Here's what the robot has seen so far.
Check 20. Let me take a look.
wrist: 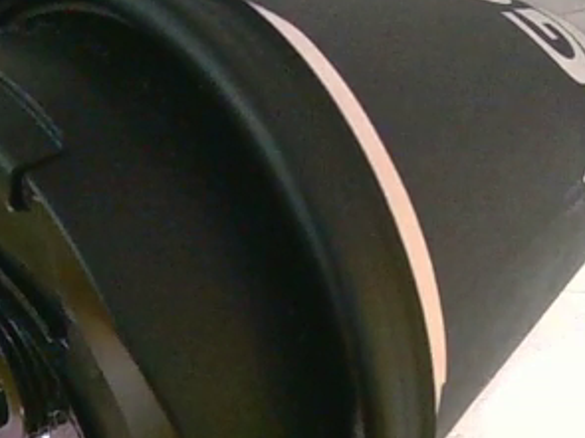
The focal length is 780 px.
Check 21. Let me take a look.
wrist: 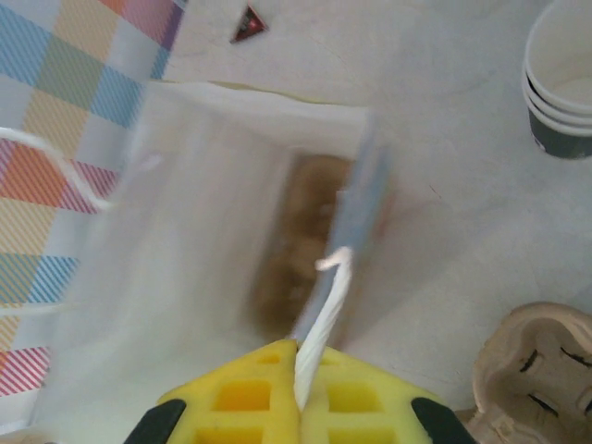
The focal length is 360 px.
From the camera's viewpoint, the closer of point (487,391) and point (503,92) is point (487,391).
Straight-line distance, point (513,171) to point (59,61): 656 mm.
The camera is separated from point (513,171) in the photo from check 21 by 353 mm.
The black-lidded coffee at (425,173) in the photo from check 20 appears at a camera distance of 83 mm.
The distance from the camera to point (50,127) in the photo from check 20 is 66 mm.
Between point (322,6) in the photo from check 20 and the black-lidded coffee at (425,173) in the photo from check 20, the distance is 25 mm.
